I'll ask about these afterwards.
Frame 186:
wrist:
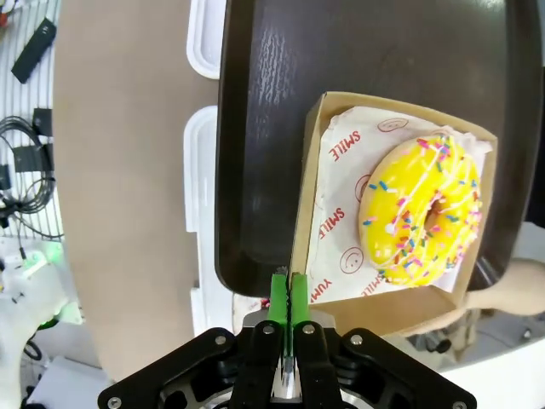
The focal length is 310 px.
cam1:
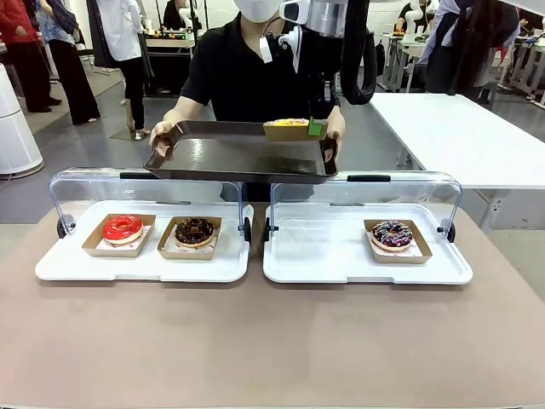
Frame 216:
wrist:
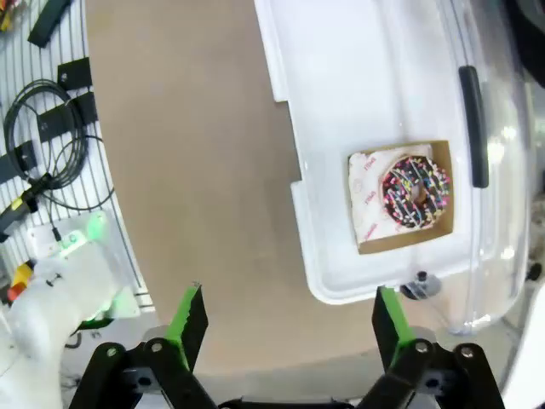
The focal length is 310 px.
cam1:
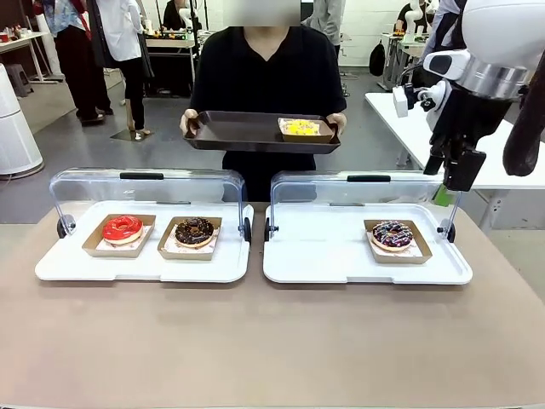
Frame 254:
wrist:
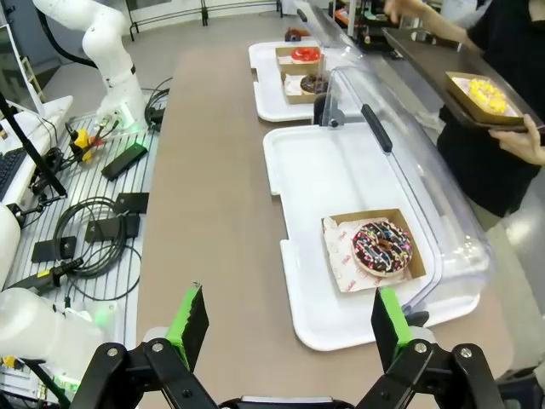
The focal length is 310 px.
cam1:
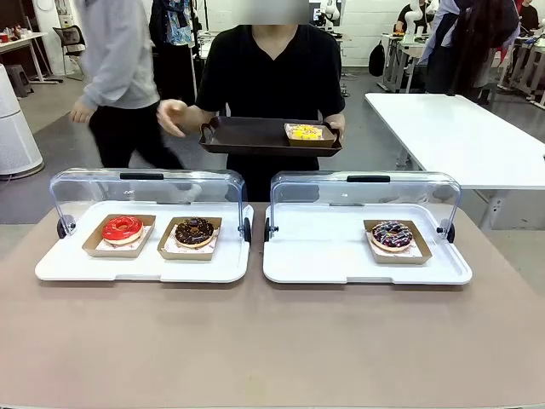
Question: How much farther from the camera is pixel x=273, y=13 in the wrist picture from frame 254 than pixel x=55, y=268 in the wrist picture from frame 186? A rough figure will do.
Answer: 297cm

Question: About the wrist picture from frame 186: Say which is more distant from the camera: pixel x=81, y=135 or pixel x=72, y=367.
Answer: Pixel x=72, y=367

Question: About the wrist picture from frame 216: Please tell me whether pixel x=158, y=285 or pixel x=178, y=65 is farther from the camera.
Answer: Pixel x=158, y=285

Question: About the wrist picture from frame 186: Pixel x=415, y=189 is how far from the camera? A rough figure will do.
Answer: 16cm

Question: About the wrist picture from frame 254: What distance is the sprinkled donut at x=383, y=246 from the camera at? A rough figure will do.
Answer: 46cm

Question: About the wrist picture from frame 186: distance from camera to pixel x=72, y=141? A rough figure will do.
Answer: 41cm

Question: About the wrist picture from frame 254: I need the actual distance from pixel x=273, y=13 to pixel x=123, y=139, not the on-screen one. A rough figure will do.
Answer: 363cm

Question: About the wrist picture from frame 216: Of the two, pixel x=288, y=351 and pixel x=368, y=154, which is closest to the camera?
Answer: Pixel x=368, y=154

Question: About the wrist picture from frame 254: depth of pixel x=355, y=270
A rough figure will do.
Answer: 47cm

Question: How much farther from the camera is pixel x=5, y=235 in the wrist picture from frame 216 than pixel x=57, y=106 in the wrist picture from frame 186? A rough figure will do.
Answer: 14cm

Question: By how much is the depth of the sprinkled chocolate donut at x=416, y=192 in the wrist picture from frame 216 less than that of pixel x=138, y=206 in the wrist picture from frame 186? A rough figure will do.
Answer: 10cm

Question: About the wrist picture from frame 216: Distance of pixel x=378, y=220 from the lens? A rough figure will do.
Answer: 40cm

